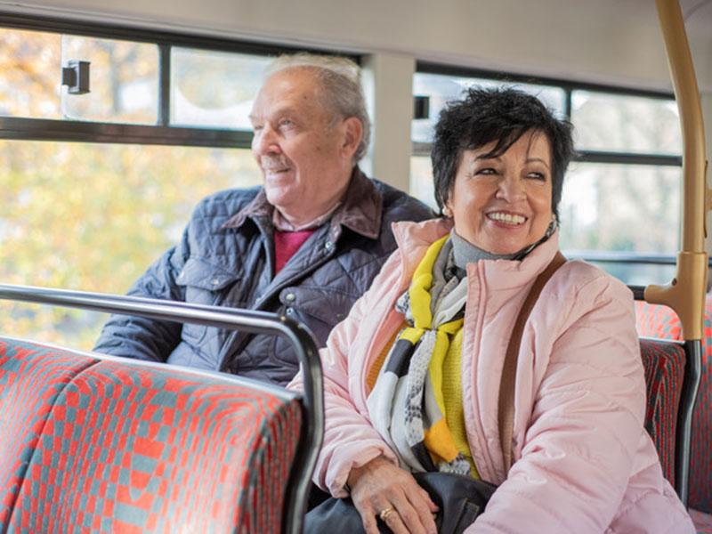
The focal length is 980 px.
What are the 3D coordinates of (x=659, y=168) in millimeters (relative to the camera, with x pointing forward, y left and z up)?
(6227, -1927, 624)

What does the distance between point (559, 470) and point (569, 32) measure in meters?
4.06

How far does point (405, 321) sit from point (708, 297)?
1.11 metres

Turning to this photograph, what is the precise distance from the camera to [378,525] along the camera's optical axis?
5.96 ft

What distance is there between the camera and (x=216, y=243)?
2818 mm

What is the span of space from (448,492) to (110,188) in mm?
2411

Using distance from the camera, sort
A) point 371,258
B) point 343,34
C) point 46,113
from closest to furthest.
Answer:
point 371,258
point 46,113
point 343,34

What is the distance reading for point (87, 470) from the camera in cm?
156

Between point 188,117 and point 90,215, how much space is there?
542 millimetres

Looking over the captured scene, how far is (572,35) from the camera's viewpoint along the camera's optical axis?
17.6 ft

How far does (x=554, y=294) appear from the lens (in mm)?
1868

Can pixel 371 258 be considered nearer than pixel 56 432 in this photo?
No

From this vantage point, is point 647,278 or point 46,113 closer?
point 46,113

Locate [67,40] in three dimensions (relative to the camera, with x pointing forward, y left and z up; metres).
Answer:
(3.51, 1.03, 0.81)

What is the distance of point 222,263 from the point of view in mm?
2766

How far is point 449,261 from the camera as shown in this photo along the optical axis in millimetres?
2121

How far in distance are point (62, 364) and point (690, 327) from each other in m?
1.37

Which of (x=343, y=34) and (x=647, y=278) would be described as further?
(x=647, y=278)

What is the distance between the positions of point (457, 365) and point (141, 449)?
678 millimetres

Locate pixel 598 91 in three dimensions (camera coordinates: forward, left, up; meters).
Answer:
(5.77, -1.42, 1.03)

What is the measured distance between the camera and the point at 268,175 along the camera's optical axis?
9.44ft

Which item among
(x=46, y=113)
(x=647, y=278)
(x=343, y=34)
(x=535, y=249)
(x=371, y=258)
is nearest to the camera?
(x=535, y=249)

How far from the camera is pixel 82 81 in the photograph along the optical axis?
3490 millimetres
